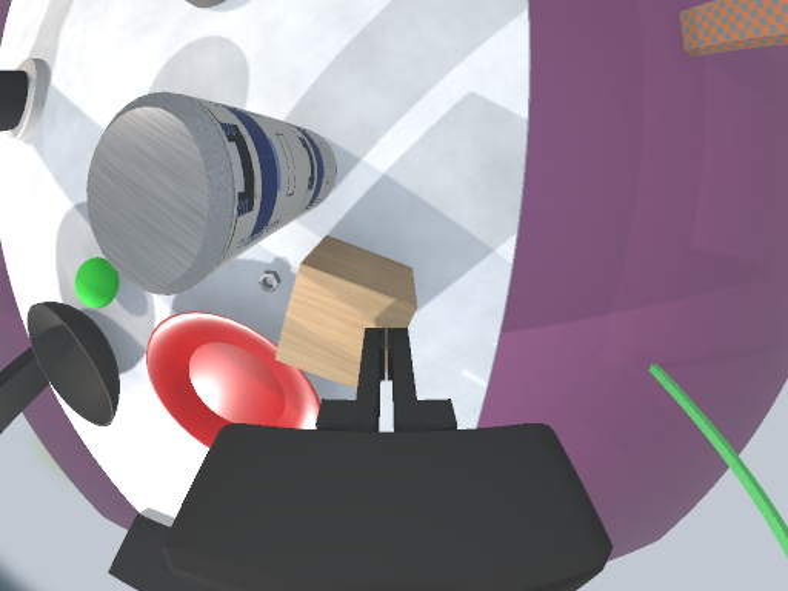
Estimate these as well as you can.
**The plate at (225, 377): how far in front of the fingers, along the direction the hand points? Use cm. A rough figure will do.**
It's 6 centimetres.

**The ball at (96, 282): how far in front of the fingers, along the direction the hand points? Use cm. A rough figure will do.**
It's 3 centimetres.

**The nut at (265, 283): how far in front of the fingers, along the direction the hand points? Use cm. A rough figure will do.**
It's 6 centimetres.

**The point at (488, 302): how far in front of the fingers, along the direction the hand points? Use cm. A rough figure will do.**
It's 6 centimetres.

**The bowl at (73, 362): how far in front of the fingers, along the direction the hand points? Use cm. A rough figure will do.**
It's 6 centimetres.

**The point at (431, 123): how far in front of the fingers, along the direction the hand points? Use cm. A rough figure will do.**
It's 6 centimetres.

